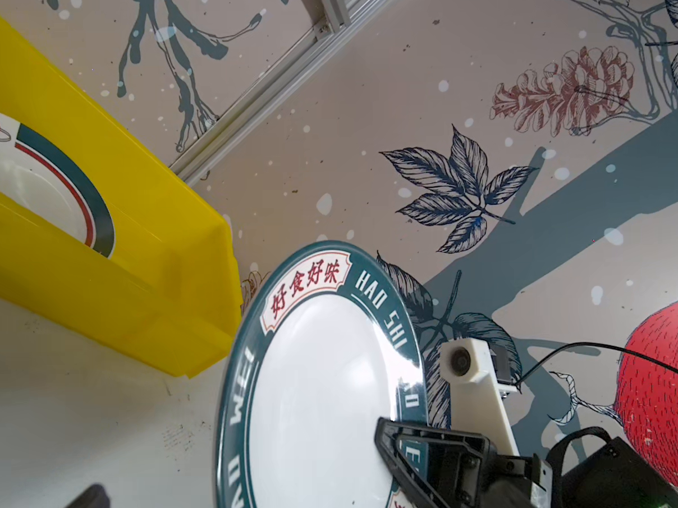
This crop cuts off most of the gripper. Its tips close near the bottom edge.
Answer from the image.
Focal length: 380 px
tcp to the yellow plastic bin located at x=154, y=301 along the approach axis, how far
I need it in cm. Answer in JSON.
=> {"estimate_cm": 26.5}
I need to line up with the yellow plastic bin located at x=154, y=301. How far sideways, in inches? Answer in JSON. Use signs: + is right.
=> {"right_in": -5.5}
